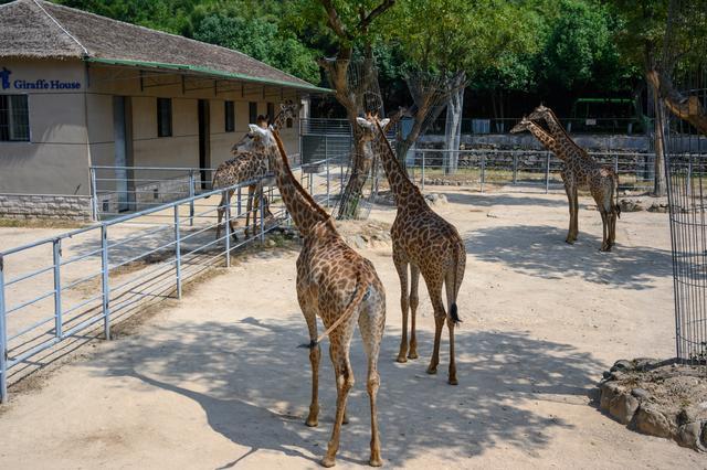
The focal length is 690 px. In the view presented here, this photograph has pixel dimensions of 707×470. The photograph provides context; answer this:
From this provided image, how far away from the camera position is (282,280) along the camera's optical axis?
9.62 metres

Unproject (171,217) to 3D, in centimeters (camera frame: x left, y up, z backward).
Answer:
(372, 35, -1422)

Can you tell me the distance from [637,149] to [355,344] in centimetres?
2404

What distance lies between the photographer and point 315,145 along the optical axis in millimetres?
29688

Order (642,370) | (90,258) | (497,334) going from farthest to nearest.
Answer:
(90,258)
(497,334)
(642,370)

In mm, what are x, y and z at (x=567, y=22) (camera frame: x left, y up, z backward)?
(-9864, 9813, -32031)

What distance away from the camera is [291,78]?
25484mm

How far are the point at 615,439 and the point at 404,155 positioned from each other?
12851 millimetres

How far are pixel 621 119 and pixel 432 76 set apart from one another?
17.8 meters

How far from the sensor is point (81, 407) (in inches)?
213

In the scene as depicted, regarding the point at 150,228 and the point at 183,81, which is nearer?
the point at 150,228

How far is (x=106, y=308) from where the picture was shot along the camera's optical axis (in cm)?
690

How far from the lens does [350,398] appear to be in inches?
229

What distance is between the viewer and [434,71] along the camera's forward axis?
67.5ft

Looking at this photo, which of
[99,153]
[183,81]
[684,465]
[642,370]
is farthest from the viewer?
[183,81]

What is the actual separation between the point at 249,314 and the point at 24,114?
881 centimetres

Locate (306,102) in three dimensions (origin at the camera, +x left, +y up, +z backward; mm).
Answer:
(2157, 6116, -31891)

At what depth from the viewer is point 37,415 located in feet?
17.2

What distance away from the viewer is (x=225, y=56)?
22.5m

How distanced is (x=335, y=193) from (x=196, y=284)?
9.76 m

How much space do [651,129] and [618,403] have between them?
19.3 metres

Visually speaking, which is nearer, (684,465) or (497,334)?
(684,465)

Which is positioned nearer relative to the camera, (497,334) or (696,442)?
(696,442)
